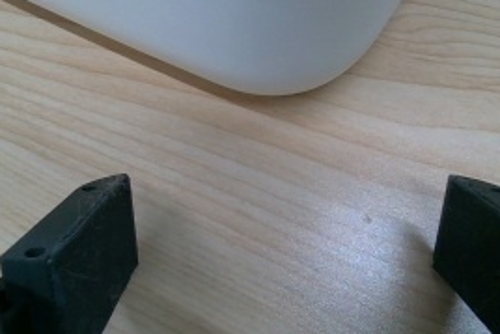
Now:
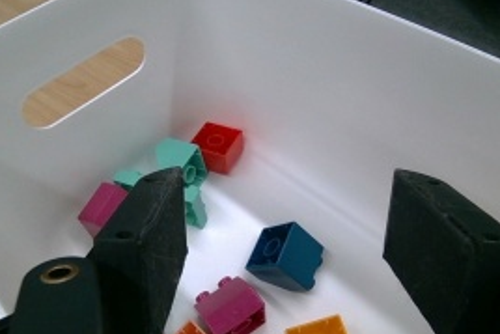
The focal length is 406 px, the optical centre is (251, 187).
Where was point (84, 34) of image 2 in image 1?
out of view
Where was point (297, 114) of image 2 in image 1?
out of view
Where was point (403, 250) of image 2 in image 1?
on the gripper
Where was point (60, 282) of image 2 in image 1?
on the gripper
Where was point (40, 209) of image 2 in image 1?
out of view
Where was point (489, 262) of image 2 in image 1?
on the gripper
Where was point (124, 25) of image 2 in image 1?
out of view
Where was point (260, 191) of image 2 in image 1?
out of view
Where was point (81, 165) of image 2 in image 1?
out of view
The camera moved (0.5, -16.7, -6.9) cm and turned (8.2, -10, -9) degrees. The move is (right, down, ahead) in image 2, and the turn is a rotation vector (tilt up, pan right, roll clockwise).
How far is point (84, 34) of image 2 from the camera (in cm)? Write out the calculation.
Match in image 1: out of view, so can't triangulate
Estimated depth ≈ 22.2 cm
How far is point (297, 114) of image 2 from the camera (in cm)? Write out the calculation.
Match in image 1: out of view, so can't triangulate
Estimated depth ≈ 26.1 cm
